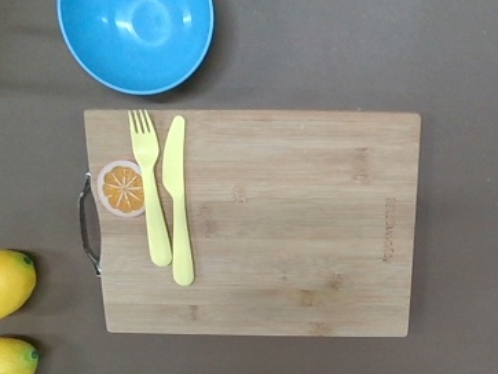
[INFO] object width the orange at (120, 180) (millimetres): 45
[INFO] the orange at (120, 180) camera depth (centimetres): 53.0
